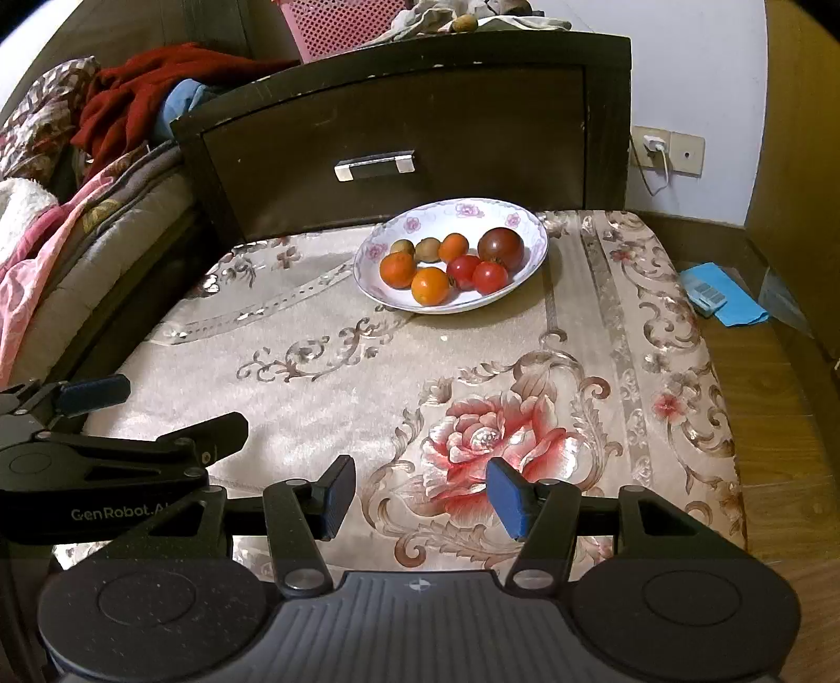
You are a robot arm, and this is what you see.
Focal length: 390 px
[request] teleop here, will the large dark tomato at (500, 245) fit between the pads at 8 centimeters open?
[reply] yes
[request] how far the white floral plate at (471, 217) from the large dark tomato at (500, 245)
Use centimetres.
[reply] 9.9
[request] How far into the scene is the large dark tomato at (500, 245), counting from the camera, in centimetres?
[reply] 31.8
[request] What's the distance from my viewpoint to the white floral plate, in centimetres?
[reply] 39.7
